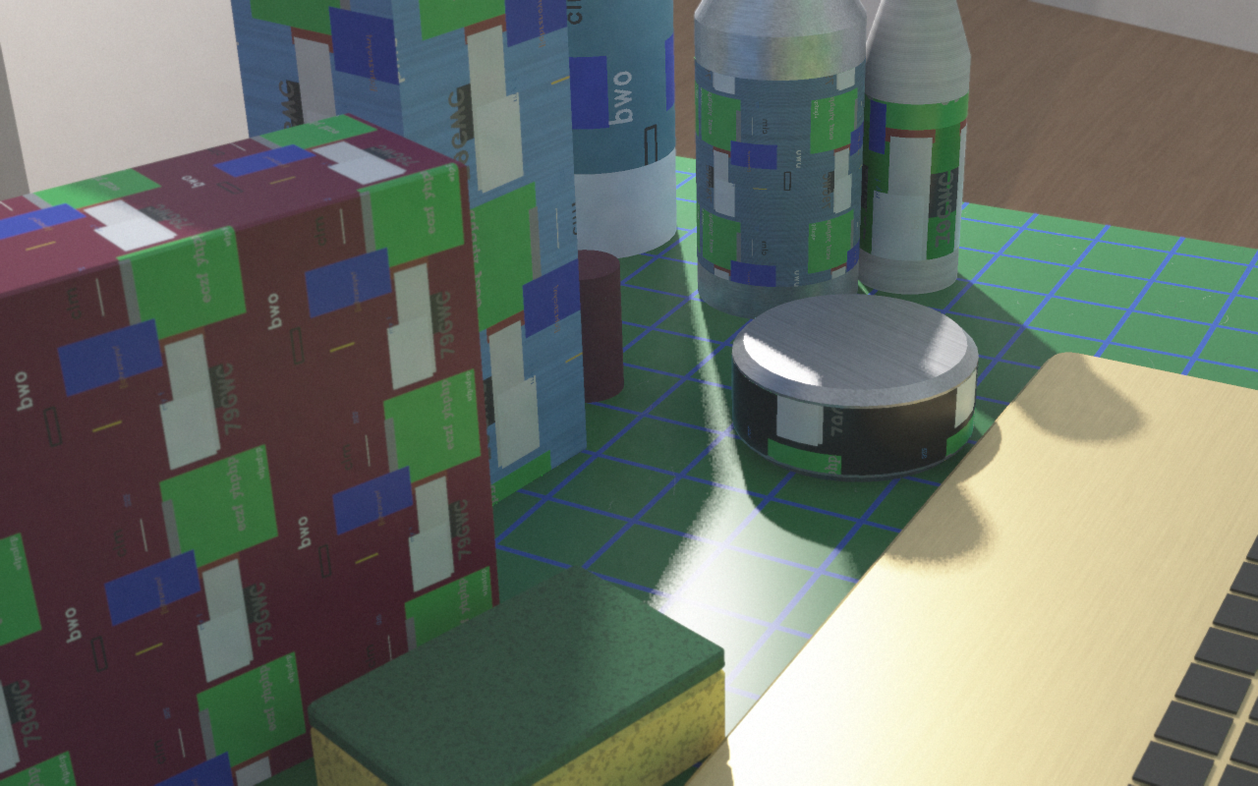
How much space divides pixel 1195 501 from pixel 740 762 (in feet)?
0.632

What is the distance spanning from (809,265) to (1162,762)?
0.302 metres

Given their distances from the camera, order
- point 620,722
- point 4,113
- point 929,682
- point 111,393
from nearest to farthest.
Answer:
point 111,393, point 620,722, point 929,682, point 4,113

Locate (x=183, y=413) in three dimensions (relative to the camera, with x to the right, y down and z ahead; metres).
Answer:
(-0.103, 0.005, 0.405)

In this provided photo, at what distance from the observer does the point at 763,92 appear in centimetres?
66.2

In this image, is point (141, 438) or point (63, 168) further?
point (63, 168)

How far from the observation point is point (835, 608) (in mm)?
504

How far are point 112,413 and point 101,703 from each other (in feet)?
0.246

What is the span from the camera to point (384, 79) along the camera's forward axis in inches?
19.58

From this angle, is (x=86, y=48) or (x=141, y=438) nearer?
(x=141, y=438)

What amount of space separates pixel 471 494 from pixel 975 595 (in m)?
0.150

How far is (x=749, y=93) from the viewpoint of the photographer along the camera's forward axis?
66.4 cm

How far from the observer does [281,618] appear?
443 mm

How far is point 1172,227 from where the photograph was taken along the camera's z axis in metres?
2.849

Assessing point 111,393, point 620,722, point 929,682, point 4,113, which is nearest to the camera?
point 111,393

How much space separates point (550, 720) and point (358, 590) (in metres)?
0.066

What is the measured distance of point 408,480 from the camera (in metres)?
0.454

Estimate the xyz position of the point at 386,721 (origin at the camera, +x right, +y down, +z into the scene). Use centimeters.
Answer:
(-5.9, 8.1, 42.8)

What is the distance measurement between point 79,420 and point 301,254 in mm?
63

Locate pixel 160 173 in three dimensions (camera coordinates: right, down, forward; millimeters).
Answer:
(-116, -54, 431)

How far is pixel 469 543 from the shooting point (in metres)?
0.476

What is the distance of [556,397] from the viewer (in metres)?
0.591

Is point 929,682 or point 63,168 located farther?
point 63,168
